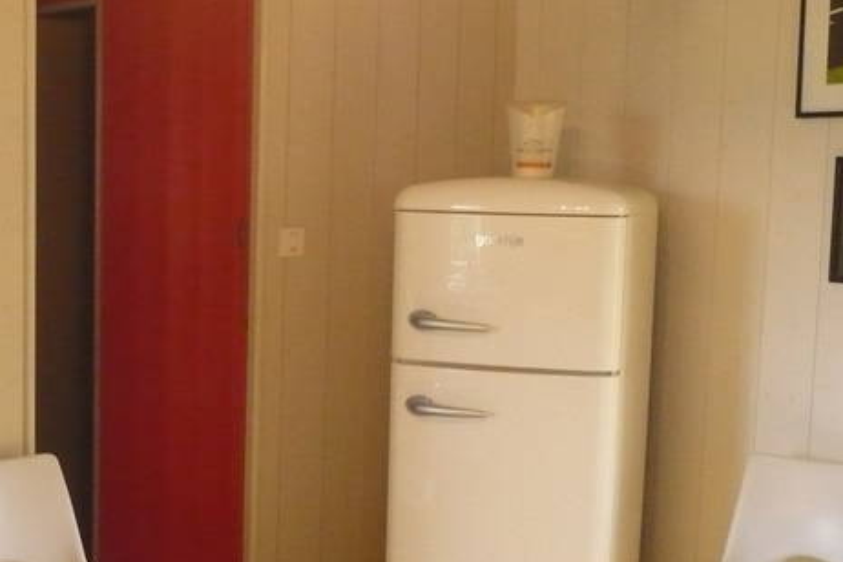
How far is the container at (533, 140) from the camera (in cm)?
401.9
